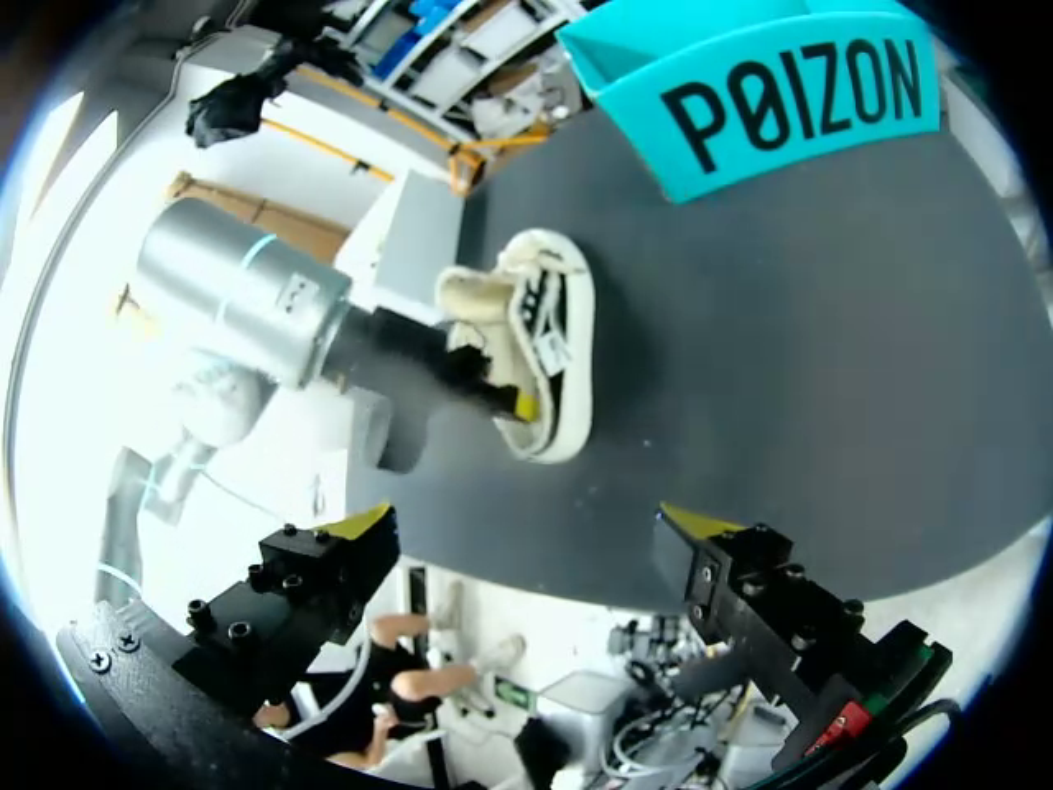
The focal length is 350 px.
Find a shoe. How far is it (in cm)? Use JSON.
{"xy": [528, 311], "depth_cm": 29.8}
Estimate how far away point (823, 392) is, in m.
0.18
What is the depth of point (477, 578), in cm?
38.1
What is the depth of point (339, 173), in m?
1.62
